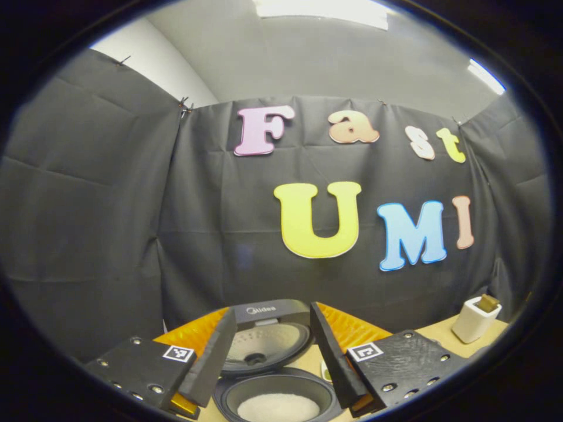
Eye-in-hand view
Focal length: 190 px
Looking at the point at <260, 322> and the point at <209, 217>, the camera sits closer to the point at <260, 322>.
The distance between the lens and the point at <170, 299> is 67 cm.
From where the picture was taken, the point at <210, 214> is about 76 cm away.
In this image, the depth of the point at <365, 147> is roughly 79 cm.
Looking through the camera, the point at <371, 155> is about 78 cm away.
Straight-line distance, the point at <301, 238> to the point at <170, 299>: 68 cm.
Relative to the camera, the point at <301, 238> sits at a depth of 70 cm.
